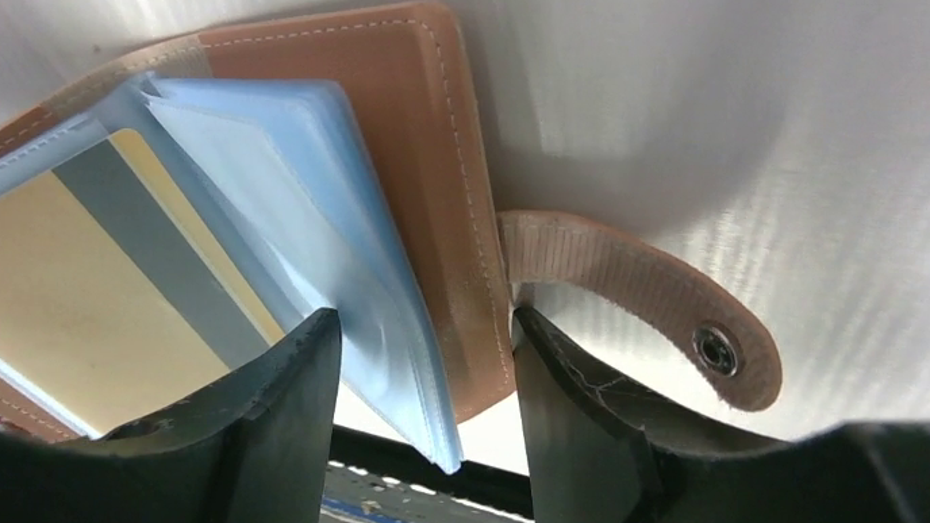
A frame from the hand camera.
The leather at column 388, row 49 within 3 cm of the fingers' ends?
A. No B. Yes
A
